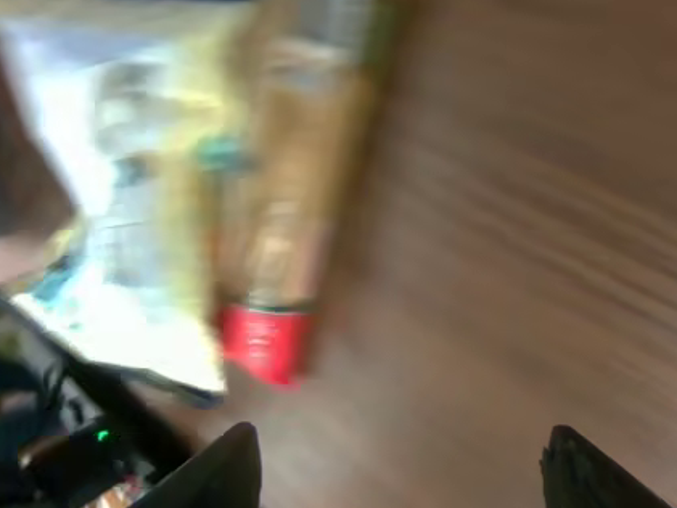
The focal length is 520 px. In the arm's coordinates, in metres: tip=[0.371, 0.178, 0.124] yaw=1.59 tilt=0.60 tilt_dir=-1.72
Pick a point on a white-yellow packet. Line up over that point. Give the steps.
White-yellow packet: at (114, 214)
Going straight down, the gripper lands at: (598, 255)
Offset right in the picture ≈ -0.201 m
Offset up in the picture ≈ 0.004 m
Picture right, in the arm's axes = (cos(yaw), sin(yaw)) = (cos(1.59), sin(1.59)) = (-0.019, 1.000)
Picture up, in the arm's axes = (-sin(yaw), cos(yaw)) = (-1.000, -0.019)
Move = offset right × picture right + offset up × picture up = -0.201 × (-0.019, 1.000) + 0.004 × (-1.000, -0.019) = (0.000, -0.201) m
New position = tip + move = (0.371, 0.178) + (0.000, -0.201) = (0.371, -0.023) m
Length of the move = √(0.000² + (-0.201)²) = 0.201 m
Lined up already (within 0.02 m)? 0.201 ≥ 0.02, so no
